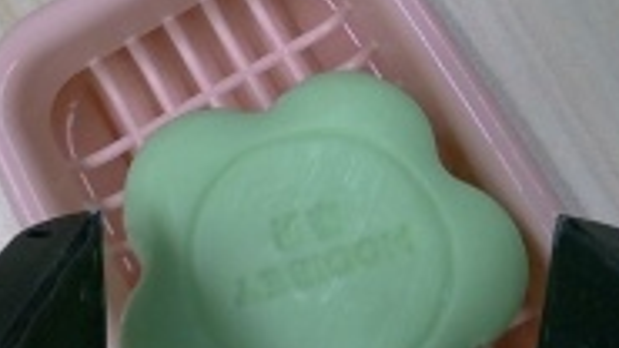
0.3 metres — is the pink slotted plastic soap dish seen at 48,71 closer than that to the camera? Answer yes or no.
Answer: yes
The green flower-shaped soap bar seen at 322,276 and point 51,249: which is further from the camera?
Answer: the green flower-shaped soap bar seen at 322,276
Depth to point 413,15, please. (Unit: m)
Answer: approx. 0.133 metres
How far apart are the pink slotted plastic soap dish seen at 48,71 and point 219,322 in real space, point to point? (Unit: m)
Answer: approx. 0.061 metres
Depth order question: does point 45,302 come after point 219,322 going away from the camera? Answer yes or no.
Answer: no
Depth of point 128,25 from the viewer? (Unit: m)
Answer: approx. 0.136 metres
